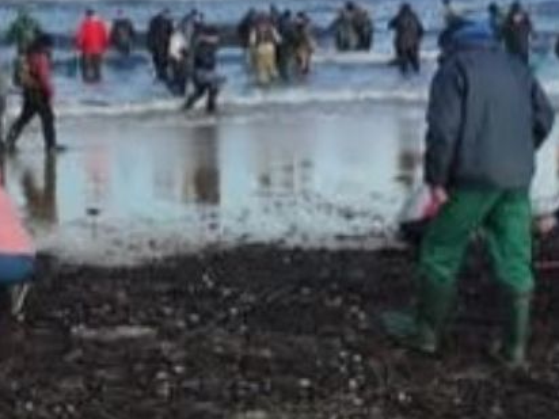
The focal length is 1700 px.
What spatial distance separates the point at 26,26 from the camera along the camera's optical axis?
67.3 ft

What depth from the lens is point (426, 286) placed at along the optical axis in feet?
27.6

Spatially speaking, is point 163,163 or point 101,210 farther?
point 163,163

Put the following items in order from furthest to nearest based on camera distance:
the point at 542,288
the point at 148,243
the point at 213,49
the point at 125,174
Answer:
the point at 213,49 > the point at 125,174 > the point at 148,243 > the point at 542,288

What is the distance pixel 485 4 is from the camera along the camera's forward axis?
53.6 m

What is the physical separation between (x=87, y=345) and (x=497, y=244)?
214 centimetres

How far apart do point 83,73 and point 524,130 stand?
20.6 meters

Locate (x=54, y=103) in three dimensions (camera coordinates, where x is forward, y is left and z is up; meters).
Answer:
(24.72, 3.28, 1.55)

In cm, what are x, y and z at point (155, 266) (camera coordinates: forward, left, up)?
(1119, 82, -38)

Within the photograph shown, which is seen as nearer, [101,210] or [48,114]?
[101,210]

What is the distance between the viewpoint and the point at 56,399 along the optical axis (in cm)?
759

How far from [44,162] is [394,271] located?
7.28 m

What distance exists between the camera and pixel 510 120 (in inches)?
319

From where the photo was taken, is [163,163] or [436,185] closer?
[436,185]

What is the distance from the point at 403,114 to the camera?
23066 mm

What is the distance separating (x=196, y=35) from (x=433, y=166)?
17.3m

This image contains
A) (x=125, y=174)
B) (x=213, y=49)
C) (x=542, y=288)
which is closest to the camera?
(x=542, y=288)

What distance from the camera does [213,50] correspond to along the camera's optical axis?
25.0 metres

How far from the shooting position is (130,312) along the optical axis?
31.3ft

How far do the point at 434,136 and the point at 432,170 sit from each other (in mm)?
162

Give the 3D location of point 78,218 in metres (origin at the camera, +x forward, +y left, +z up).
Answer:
(13.56, 1.61, -0.08)

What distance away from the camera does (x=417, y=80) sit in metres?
29.5

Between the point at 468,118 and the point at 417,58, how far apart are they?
74.4ft
